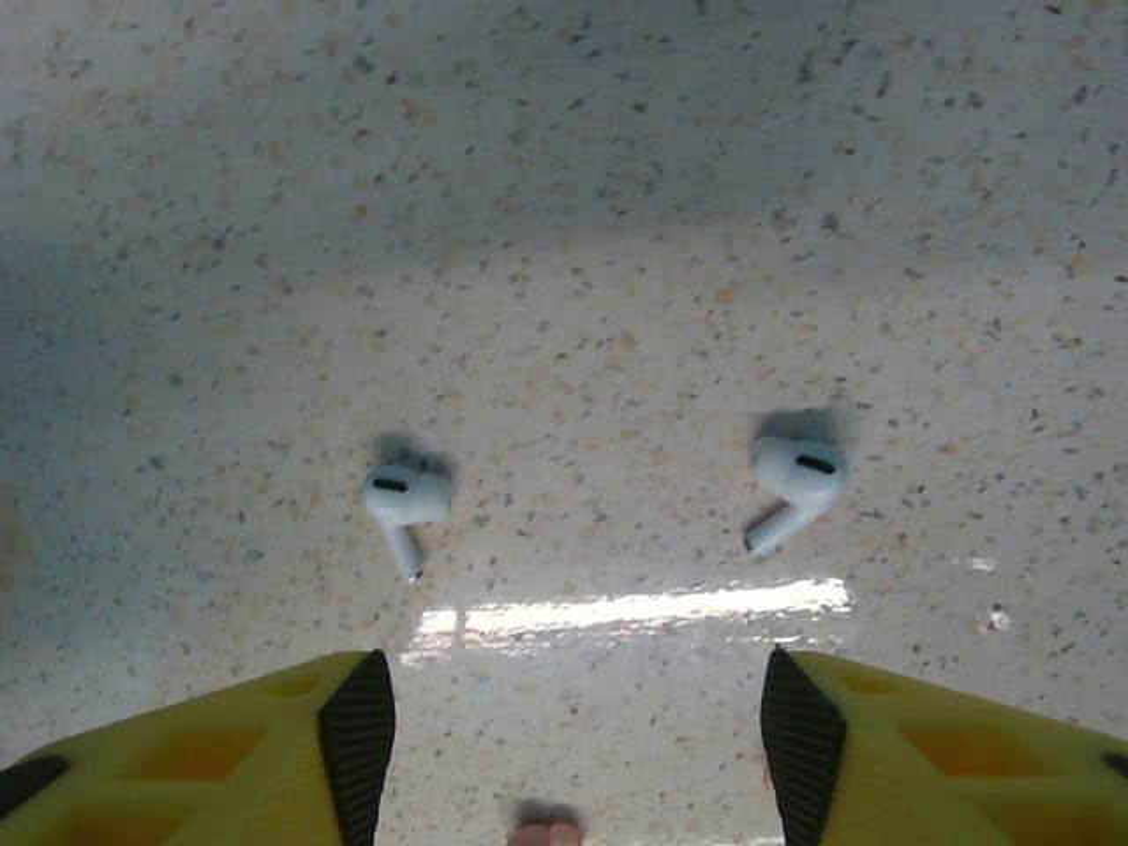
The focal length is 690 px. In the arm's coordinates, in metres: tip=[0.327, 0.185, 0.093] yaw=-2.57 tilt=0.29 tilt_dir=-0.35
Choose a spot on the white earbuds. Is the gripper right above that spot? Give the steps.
White earbuds: at (402, 501)
Going straight down, the gripper lands at: (634, 493)
Error right in the picture ≈ -0.056 m
Error up in the picture ≈ 0.000 m
Picture right, in the arm's axes = (cos(yaw), sin(yaw)) = (cos(-2.57), sin(-2.57)) = (-0.841, -0.541)
Picture up, in the arm's axes = (-sin(yaw), cos(yaw)) = (0.541, -0.841)
Move = error right * picture right + error up * picture up = -0.056 * (-0.841, -0.541) + 0.000 * (0.541, -0.841) = (0.047, 0.030) m
New position = tip + move = (0.327, 0.185) + (0.047, 0.030) = (0.374, 0.215) m
Distance to move = sqrt(0.047^2 + 0.030^2) = 0.056 m
Lined up (within 0.02 m)? 0.056 >= 0.02, so no
